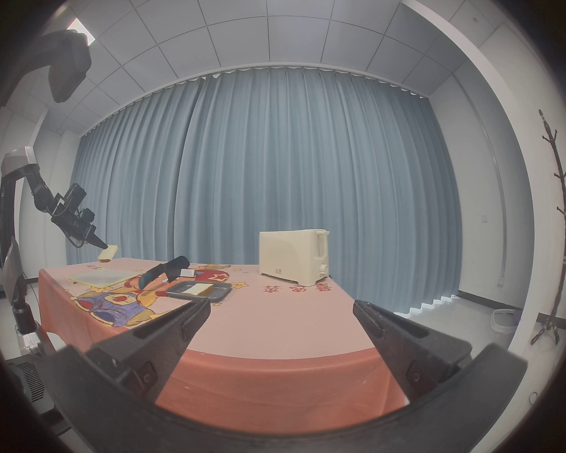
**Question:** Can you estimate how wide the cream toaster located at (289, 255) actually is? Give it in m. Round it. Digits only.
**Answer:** 0.15

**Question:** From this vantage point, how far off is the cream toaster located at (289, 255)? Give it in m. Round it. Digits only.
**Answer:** 0.45

